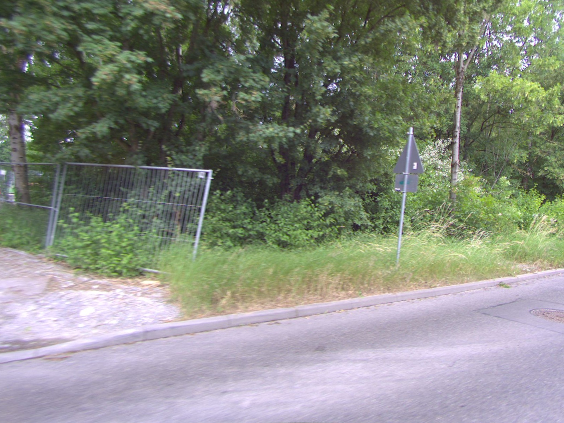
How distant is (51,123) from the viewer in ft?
23.5

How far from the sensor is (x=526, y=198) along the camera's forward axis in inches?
546

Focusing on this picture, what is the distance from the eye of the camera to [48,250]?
716 cm

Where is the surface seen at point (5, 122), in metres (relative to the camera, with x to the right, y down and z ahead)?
(-7.81, -2.43, 10.36)

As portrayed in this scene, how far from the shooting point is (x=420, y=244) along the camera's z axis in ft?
26.3

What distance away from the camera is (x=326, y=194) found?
820 cm

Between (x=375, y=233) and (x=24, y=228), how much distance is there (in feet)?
27.8

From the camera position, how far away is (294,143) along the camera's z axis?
8.03m

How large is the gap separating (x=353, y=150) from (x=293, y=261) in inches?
182

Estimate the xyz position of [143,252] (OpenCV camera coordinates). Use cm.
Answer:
(-254, 73, 656)

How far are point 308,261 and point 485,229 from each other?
28.2 ft

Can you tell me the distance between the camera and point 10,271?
18.4 ft

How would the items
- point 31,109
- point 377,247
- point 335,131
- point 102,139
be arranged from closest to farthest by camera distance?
point 31,109, point 102,139, point 377,247, point 335,131

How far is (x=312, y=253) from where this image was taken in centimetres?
615

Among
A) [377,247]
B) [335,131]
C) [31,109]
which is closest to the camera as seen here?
[31,109]

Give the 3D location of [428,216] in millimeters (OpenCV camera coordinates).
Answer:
(4943, 168, 11408)

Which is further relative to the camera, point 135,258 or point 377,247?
point 377,247

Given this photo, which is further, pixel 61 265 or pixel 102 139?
pixel 102 139

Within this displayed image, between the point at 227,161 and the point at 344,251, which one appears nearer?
the point at 344,251

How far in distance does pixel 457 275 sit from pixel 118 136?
24.4ft

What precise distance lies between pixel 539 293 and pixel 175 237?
6987 mm

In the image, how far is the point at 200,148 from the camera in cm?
684

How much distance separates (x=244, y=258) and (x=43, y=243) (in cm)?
511
